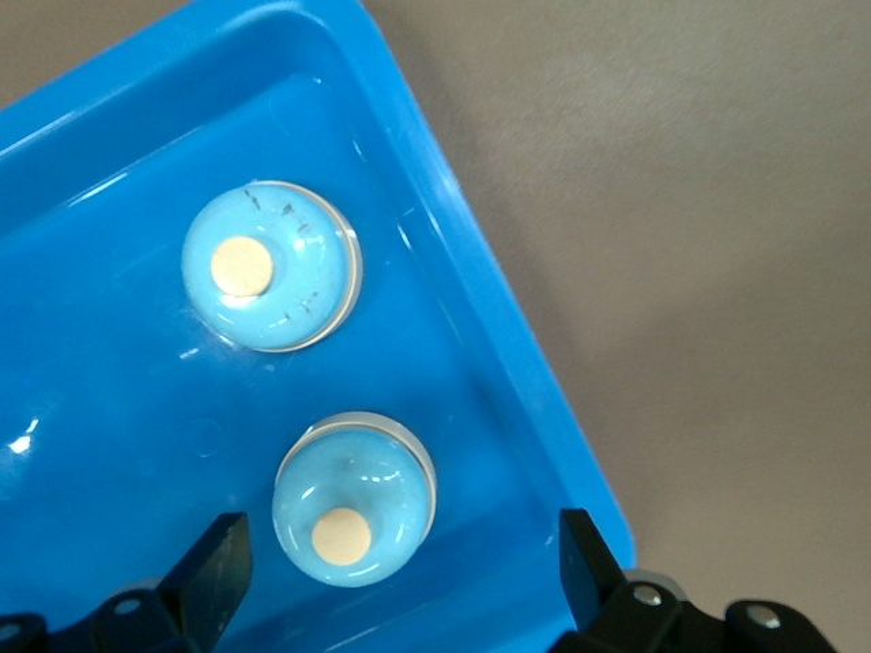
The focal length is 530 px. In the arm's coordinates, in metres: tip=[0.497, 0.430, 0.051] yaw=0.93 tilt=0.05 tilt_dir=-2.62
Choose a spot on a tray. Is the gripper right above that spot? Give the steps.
Tray: at (143, 427)
Where the gripper would land: (412, 481)
Error right in the image ~ -0.117 m
Error up in the image ~ 0.014 m
Image right, in the arm's axes = (cos(yaw), sin(yaw)) = (cos(0.93), sin(0.93)) = (0.598, 0.802)
Image up, in the arm's axes = (-sin(yaw), cos(yaw)) = (-0.802, 0.598)
Move = error right * image right + error up * image up = -0.117 * (0.598, 0.802) + 0.014 * (-0.802, 0.598) = (-0.081, -0.085) m
New position = tip + move = (0.497, 0.430) + (-0.081, -0.085) = (0.416, 0.345) m
Length of the move = sqrt((-0.081)**2 + (-0.085)**2) = 0.117 m
Lined up (within 0.02 m)? 0.117 >= 0.02, so no
